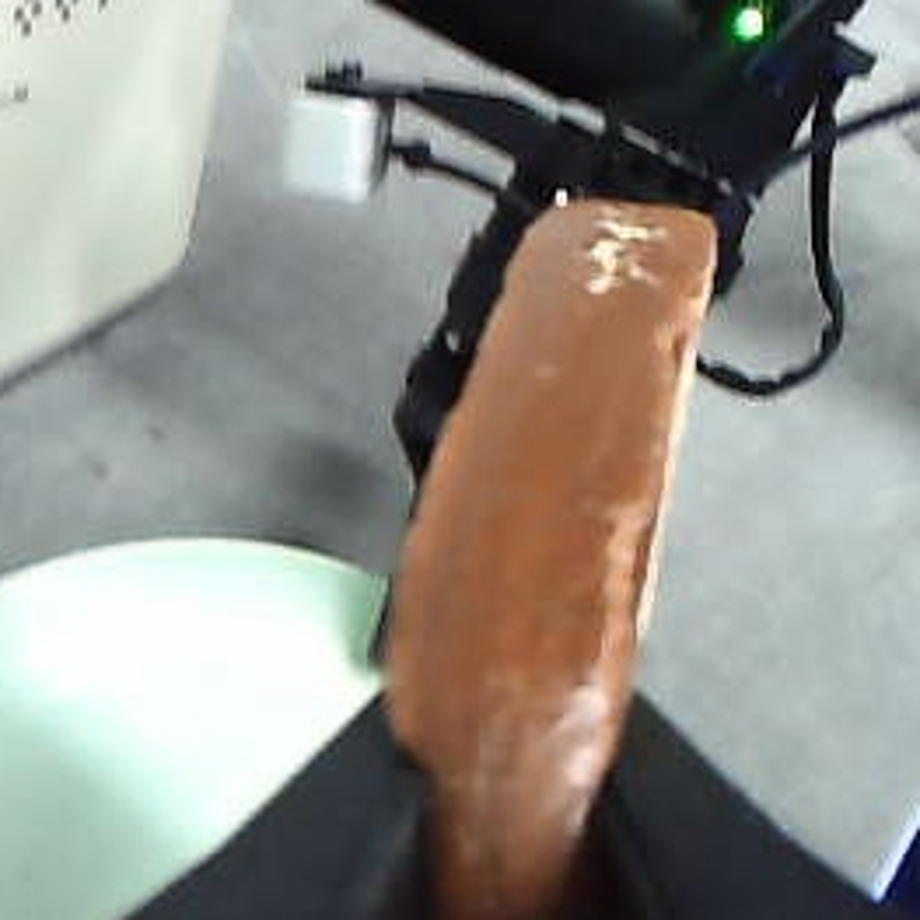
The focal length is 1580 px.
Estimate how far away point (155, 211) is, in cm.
50.2
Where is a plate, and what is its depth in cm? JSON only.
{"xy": [54, 746], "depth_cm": 40.4}
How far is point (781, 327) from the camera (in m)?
0.637
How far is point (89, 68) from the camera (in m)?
0.427
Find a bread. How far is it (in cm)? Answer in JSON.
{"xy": [522, 585], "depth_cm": 10.4}
